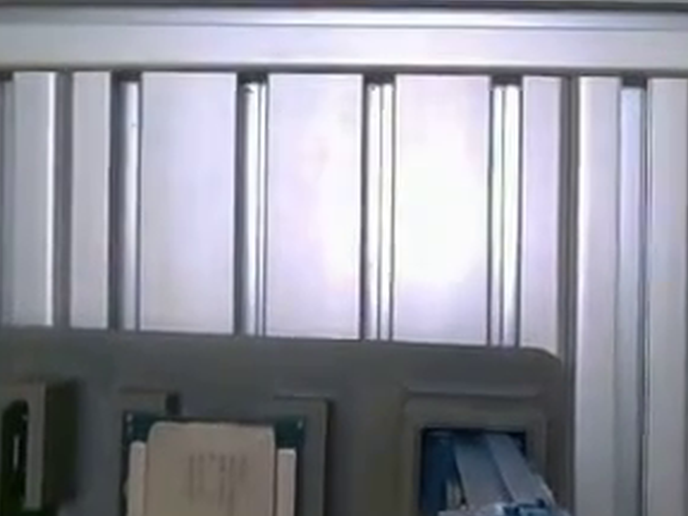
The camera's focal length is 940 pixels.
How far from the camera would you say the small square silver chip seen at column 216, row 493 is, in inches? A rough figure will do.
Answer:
~11 inches.
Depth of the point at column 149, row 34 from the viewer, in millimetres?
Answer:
~301 millimetres.
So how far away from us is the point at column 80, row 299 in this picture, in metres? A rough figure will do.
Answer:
~0.30 metres.
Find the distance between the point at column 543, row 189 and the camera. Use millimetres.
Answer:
~287 millimetres.
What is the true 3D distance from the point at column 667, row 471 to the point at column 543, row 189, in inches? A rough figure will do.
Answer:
~4 inches.
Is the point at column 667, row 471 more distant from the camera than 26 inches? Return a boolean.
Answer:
False
